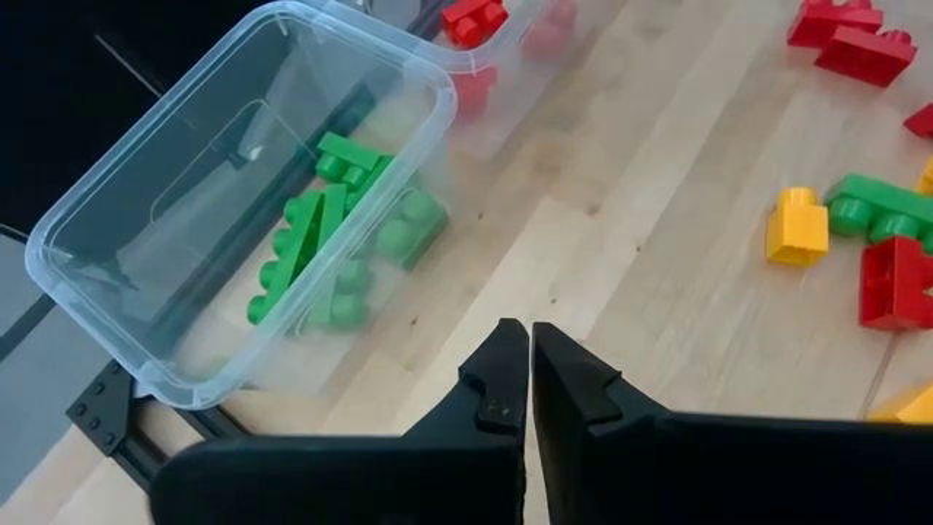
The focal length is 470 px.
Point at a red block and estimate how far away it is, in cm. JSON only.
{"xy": [895, 304], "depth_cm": 32.3}
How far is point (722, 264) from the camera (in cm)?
38.2
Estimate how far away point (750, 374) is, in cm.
35.0
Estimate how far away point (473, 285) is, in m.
0.409
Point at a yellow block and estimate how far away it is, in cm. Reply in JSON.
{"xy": [798, 223], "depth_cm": 35.6}
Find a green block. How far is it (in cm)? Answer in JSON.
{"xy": [876, 209], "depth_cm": 35.6}
